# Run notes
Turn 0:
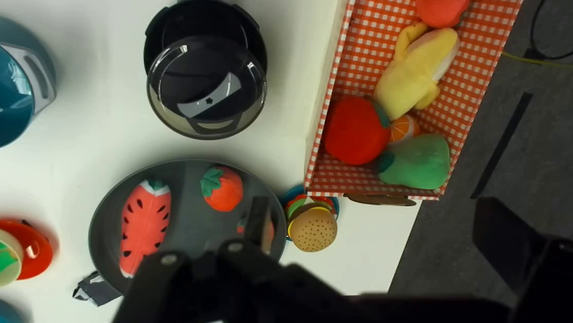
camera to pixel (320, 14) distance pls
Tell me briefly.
17.0 in or so.
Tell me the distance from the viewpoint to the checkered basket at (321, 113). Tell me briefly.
I'd estimate 15.4 in.
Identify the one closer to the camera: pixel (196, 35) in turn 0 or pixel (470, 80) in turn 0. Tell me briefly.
Looks like pixel (196, 35) in turn 0.
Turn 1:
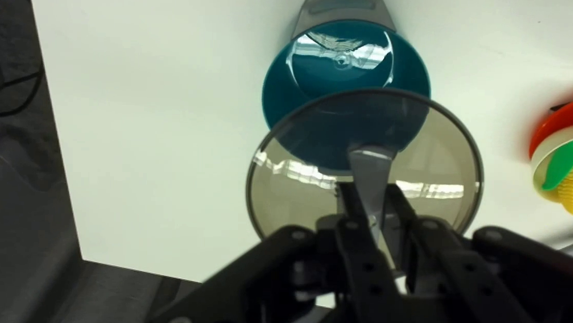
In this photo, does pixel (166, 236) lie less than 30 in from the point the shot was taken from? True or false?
true
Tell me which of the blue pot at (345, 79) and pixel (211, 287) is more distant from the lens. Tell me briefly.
I think the blue pot at (345, 79).
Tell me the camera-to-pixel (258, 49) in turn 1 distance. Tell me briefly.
It's 12.6 in away.
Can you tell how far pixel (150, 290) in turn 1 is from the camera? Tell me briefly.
It's about 39.8 in away.
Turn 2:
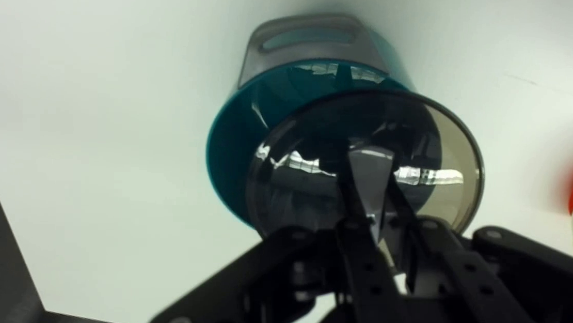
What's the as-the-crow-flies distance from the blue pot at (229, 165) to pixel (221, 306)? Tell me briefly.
I get 3.7 in.
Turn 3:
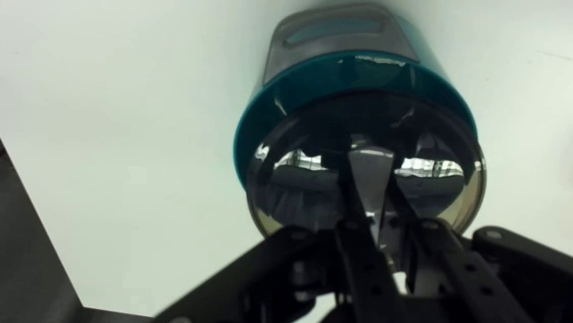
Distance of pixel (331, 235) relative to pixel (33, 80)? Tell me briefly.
It comes to 9.6 in.
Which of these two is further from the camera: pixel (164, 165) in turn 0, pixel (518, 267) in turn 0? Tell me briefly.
I think pixel (164, 165) in turn 0.
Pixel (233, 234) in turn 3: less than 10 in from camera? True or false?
false
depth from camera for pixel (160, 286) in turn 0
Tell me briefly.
That's 3.9 in.
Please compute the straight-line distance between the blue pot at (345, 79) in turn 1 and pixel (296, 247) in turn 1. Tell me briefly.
The distance is about 9.3 in.
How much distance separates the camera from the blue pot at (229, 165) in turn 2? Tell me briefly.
It's about 7.1 in away.
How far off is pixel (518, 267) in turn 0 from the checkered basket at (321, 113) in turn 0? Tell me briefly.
Approximately 11.1 in.
